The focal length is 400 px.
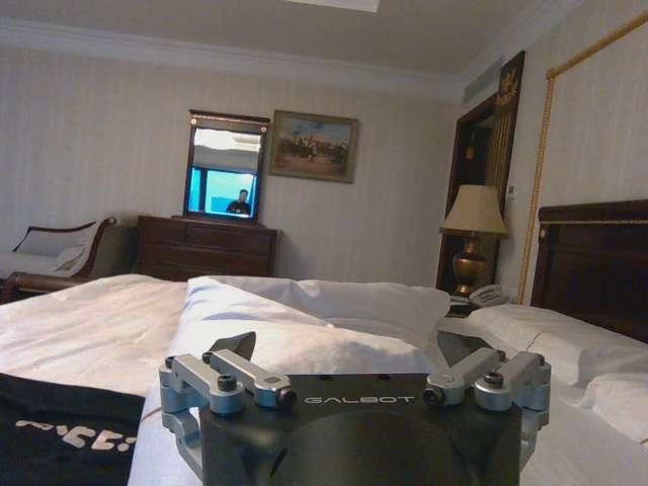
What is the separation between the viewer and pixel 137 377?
809mm

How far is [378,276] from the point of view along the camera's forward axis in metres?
3.864

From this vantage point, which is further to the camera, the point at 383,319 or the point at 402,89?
the point at 402,89

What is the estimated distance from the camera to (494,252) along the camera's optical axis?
2719 millimetres

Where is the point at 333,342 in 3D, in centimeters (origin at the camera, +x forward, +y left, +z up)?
(46.7, -0.9, -11.1)

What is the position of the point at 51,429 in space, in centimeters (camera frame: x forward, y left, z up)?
(57.1, 39.6, -26.3)

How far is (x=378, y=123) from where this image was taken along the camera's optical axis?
12.402 ft

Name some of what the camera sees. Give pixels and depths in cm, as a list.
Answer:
- clothes (61,436): 55.6 cm

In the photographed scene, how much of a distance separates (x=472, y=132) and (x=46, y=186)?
3.964 metres

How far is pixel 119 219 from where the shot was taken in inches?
122.19

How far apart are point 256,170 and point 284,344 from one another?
3.454 meters

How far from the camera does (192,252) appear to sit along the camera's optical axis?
3.309 m

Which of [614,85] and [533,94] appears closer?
[614,85]

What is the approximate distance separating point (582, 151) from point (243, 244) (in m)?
2.419

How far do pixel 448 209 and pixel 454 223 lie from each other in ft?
4.209

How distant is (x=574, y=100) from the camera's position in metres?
2.043

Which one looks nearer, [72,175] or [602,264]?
[602,264]

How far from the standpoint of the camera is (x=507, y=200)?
2.635 meters
